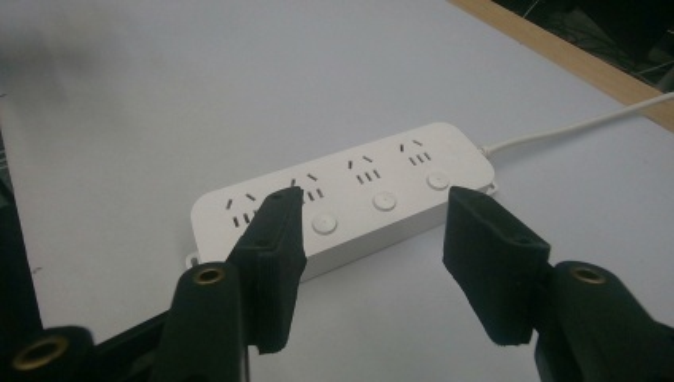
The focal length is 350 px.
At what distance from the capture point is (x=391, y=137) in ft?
0.844

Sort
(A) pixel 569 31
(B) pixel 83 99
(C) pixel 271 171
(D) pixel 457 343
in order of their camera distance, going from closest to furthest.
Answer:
(D) pixel 457 343 < (C) pixel 271 171 < (B) pixel 83 99 < (A) pixel 569 31

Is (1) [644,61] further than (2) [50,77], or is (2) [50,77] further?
(1) [644,61]

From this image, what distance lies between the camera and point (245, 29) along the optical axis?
39.4cm

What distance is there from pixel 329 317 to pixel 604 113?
1.088ft

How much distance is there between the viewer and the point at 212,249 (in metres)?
0.197

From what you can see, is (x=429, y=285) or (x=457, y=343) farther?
(x=429, y=285)

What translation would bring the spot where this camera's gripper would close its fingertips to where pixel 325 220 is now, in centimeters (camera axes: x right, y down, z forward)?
(-1.6, 1.1, 9.8)

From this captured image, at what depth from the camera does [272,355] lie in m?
0.194

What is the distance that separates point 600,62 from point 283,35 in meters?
0.363

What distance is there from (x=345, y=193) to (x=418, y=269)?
0.232 feet

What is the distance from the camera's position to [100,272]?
0.216m

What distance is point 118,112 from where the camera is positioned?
0.303 meters

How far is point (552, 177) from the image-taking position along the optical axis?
28.3 cm

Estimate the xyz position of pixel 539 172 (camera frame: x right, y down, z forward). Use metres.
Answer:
(0.169, -0.015, 0.286)

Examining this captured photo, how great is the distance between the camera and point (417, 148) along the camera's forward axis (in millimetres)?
252

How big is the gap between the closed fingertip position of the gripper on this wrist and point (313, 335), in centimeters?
12.1

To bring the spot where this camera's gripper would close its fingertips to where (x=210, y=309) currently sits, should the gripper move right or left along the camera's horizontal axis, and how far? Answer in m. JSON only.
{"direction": "left", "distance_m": 0.030}

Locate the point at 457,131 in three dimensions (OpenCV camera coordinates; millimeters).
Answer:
(93, -46, 265)

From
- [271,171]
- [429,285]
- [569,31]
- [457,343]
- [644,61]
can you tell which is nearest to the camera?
[457,343]

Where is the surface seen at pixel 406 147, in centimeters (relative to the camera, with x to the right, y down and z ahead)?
(5.1, -3.2, 25.2)

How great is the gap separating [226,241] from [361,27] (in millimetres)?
319

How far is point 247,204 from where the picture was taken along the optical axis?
216 millimetres

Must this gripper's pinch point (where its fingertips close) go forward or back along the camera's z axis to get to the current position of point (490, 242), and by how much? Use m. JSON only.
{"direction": "back", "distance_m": 0.033}

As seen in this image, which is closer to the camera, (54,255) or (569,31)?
(54,255)

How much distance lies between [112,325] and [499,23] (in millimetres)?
502

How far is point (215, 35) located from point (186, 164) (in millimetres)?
189
